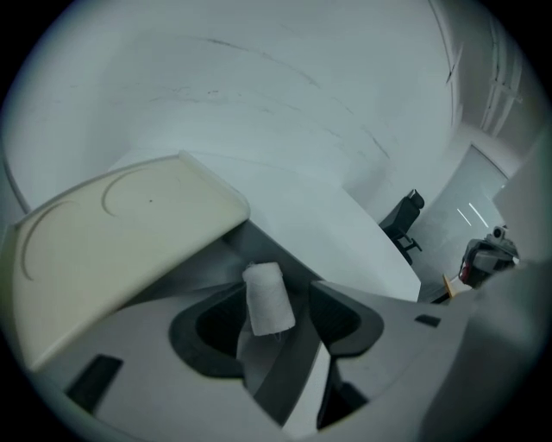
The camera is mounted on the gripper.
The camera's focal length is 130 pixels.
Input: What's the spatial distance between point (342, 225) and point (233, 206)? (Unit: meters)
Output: ~0.310 meters
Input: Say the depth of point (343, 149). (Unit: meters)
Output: ~0.480 meters
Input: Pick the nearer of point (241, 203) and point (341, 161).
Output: point (241, 203)
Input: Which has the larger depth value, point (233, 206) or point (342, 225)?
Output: point (342, 225)
